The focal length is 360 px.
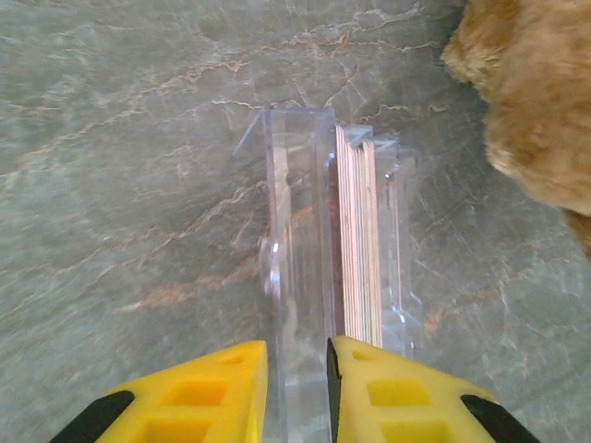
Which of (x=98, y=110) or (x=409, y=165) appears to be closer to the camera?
(x=98, y=110)

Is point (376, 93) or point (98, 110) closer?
point (98, 110)

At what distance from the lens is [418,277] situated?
0.234m

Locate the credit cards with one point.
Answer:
[359, 240]

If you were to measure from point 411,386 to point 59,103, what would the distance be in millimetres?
199

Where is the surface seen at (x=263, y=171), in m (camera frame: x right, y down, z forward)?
(-0.016, -0.029, 0.207)

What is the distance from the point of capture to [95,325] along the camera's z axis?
0.612ft

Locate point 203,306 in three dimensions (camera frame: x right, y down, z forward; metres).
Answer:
(-0.048, 0.047, 0.200)

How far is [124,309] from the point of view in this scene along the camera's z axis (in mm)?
190

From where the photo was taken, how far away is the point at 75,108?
182mm

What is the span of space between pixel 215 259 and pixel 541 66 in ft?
0.549

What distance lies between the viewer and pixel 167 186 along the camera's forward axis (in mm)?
194

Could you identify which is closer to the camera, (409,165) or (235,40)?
(235,40)

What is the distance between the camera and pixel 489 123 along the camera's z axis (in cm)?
14.4

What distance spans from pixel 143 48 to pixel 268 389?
20.0cm

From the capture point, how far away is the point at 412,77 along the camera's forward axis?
0.752 feet

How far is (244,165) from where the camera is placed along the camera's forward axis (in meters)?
0.204
